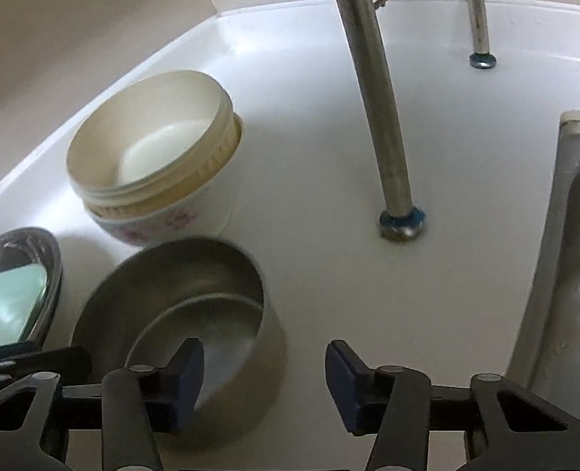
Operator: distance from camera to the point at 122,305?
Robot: 0.250 metres.
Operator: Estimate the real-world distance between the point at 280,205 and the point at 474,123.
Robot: 0.172 metres.
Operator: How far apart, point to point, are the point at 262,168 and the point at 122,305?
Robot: 0.169 metres.
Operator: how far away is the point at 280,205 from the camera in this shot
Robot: 0.326 metres.
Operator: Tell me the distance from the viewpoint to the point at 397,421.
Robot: 0.074 metres.
